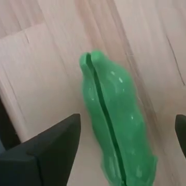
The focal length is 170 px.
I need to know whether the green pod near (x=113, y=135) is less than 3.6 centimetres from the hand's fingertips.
yes
